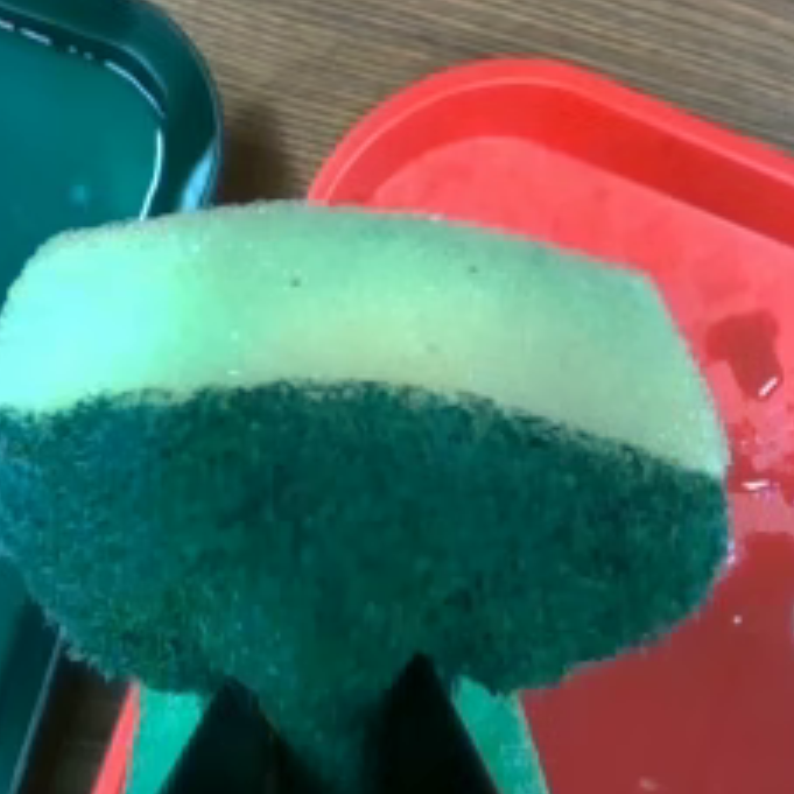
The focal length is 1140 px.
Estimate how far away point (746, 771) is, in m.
0.268
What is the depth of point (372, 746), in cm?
8.6
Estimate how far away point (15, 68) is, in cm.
22.4
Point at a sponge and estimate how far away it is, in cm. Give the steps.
Pixel: (355, 456)
Endpoints: (99, 665), (564, 256)
Span in pixels = √((564 - 99)² + (665 - 256)²) = 619 px
True span ≈ 4.8 cm
Depth = focal length · true span / span in pixels = 1140 · 4.8 / 619 = 8.8 cm
